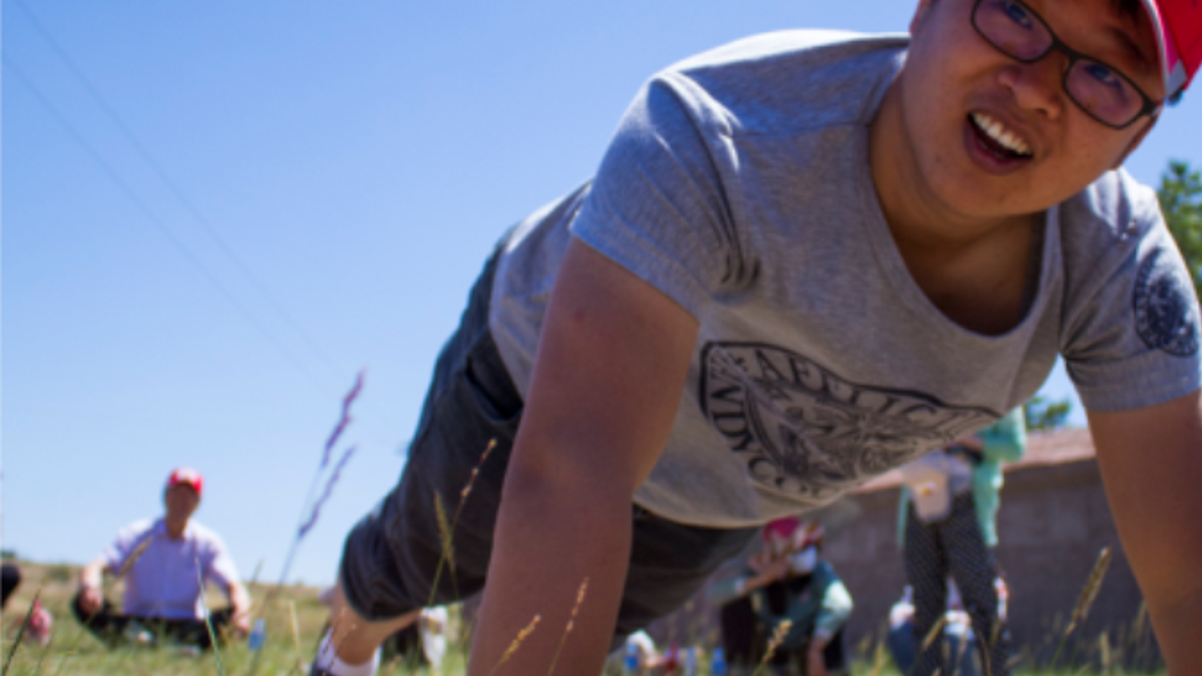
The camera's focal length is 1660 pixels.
### Camera-to-black-framed glasses at pixel x=1040, y=41 range in feet?
Judging by eye, the black-framed glasses at pixel x=1040, y=41 are 3.7ft from the camera.

### Please tell me the depth of the man in red cap at pixel x=842, y=361 as seen from the camera. In feet, please.
The distance between the camera and the man in red cap at pixel x=842, y=361 comes out to 4.3ft.

